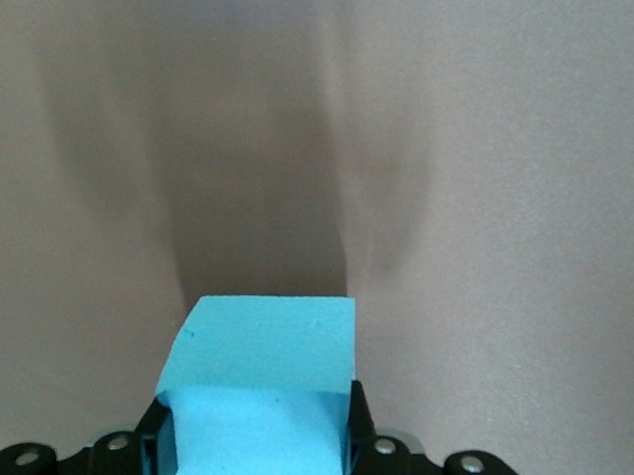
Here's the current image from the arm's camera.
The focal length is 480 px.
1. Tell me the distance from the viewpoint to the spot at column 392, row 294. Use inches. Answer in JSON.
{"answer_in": 7.4}
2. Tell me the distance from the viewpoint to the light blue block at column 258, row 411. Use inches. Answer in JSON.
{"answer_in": 4.9}
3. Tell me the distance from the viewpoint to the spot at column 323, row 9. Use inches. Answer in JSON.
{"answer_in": 6.2}
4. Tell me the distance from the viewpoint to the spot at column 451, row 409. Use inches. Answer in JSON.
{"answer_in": 7.8}
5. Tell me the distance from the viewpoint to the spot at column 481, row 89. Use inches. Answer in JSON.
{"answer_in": 6.2}
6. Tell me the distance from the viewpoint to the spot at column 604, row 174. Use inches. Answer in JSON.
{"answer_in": 6.3}
